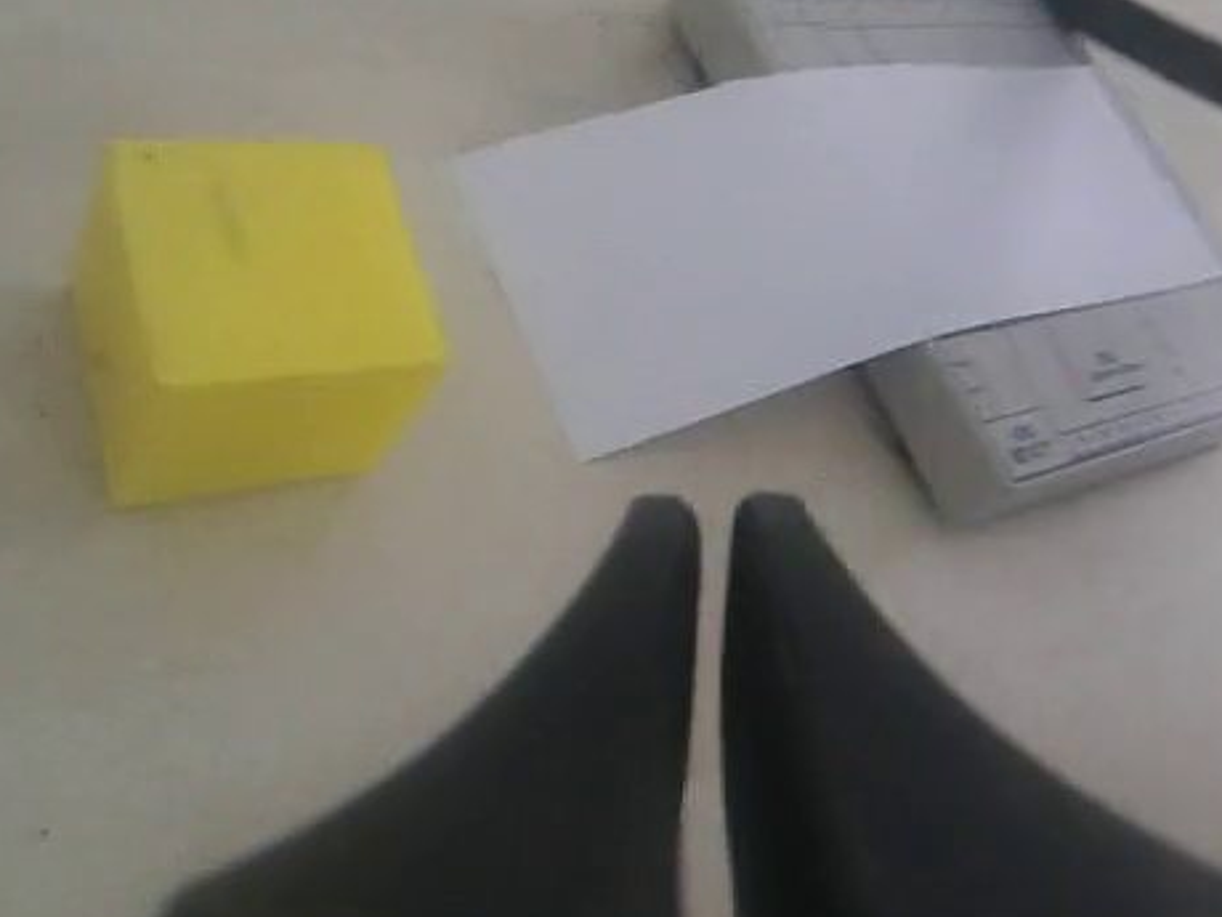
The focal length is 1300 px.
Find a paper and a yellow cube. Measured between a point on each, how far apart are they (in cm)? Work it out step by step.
Paper: pixel (824, 237), depth ≈ 41.9 cm
Yellow cube: pixel (253, 317), depth ≈ 27.6 cm
Gap across the image ≈ 13.2 cm
Depth gap = 41.9 − 27.6 = 14.3 cm
Straight-line distance = √(gap across the image² + depth gap²) = √(13.2² + 14.3²) = 19.5 cm
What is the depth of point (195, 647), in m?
0.292
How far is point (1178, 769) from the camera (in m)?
0.406
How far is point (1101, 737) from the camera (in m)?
0.399
